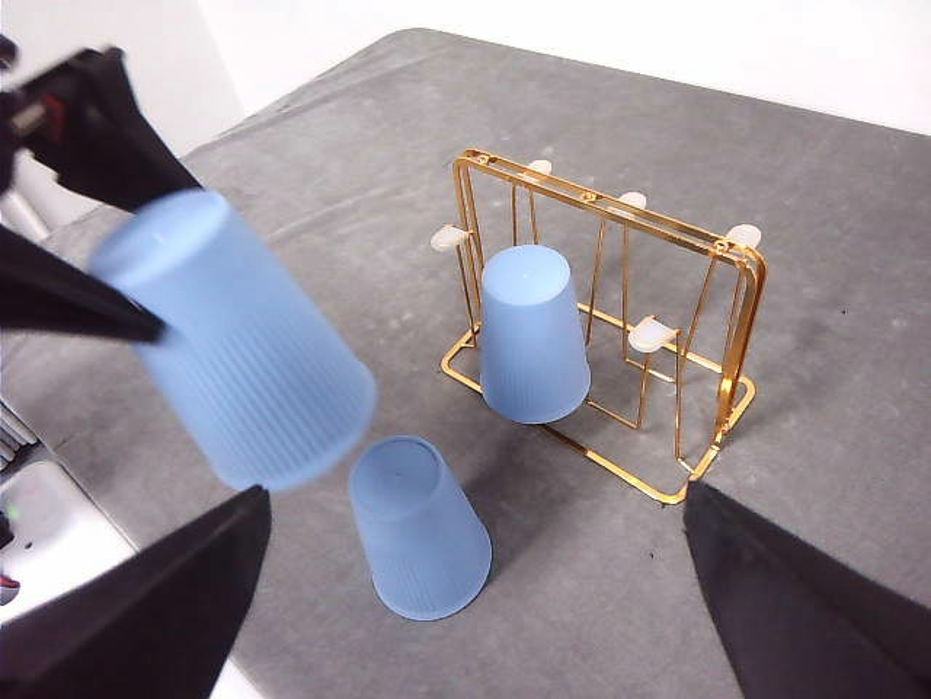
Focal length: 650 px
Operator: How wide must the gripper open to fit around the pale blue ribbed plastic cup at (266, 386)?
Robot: ~6.3 cm
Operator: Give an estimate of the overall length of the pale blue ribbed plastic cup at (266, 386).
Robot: ~11.6 cm
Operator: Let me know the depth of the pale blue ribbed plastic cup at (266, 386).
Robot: ~23.9 cm
